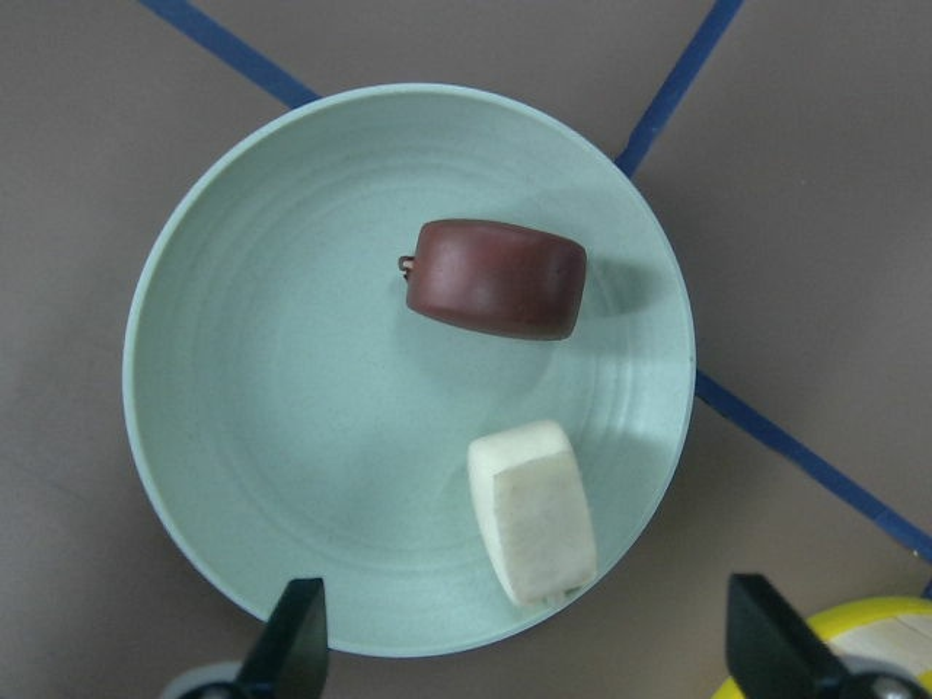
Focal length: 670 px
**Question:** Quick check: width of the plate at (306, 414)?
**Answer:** 196 millimetres.

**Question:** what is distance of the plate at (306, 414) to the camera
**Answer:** 245 millimetres.

